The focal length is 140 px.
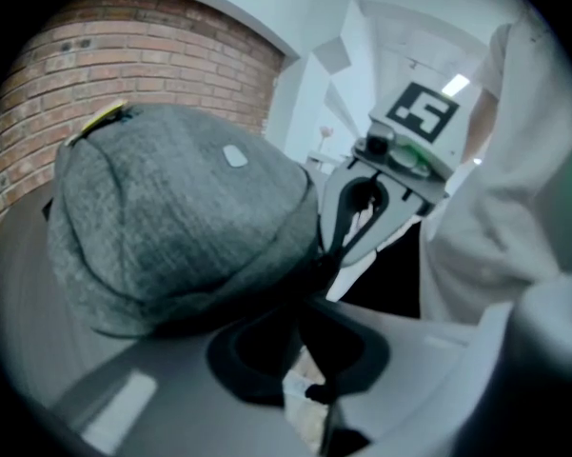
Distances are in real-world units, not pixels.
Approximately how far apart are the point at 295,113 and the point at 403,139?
99.7 centimetres

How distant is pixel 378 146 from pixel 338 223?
81mm

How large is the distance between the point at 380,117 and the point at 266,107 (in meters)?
1.044

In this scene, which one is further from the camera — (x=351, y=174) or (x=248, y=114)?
(x=248, y=114)

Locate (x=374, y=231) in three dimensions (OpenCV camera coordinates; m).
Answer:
(0.076, 0.003, 0.110)

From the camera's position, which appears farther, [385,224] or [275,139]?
[275,139]

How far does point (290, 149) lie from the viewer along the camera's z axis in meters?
0.987

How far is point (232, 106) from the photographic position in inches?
24.49

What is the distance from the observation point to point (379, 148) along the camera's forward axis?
0.104 meters

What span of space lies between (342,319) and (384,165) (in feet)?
0.443

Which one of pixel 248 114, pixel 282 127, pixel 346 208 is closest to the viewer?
pixel 346 208

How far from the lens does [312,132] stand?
108.8 centimetres

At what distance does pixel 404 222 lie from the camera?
0.100 m

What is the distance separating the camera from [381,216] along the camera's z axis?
0.362 ft

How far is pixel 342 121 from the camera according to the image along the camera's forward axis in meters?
1.898

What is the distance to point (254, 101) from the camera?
0.704 meters

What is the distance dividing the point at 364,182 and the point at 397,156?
3.9cm

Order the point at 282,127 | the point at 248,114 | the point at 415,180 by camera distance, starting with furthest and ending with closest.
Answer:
the point at 282,127
the point at 248,114
the point at 415,180

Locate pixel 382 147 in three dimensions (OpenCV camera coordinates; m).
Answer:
(0.085, -0.072, 0.101)

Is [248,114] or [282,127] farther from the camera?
[282,127]

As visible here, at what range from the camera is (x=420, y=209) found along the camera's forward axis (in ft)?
0.322

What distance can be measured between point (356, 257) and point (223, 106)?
907 millimetres

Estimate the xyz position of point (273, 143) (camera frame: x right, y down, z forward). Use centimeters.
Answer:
(-9.3, -61.8, 94.3)
